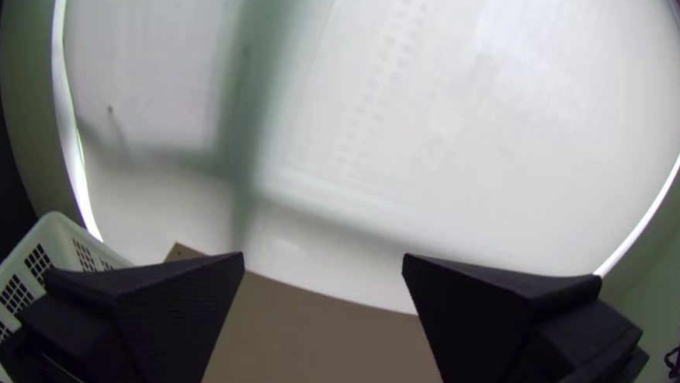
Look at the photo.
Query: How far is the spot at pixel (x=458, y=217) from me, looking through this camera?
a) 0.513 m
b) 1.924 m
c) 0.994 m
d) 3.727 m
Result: a
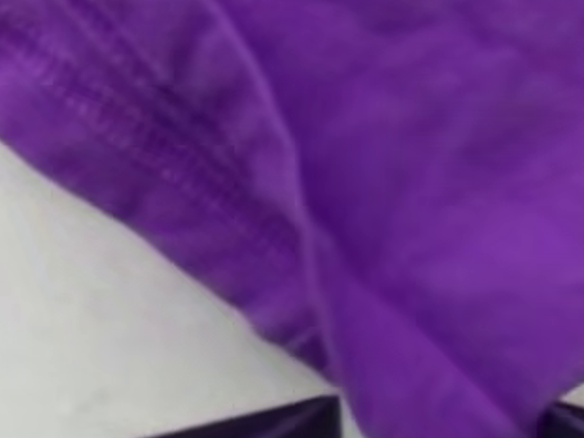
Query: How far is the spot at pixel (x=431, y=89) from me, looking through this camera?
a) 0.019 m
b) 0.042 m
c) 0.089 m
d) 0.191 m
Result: c
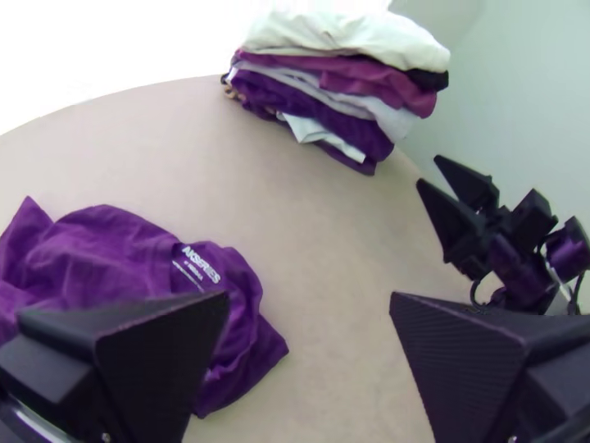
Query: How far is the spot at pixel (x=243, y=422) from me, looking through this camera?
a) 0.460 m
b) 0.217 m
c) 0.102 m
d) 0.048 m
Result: b
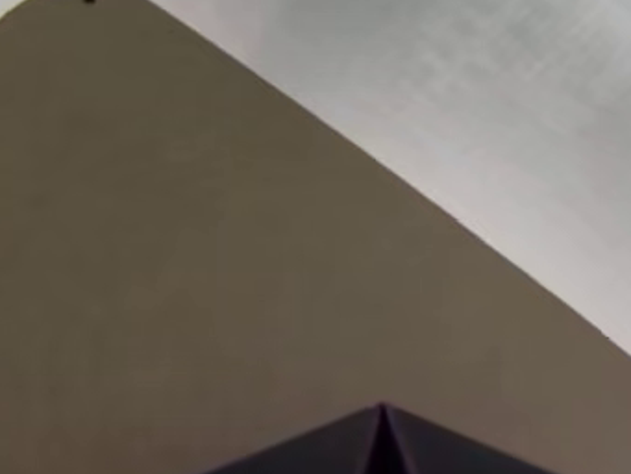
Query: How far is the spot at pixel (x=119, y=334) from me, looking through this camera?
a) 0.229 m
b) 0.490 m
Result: a
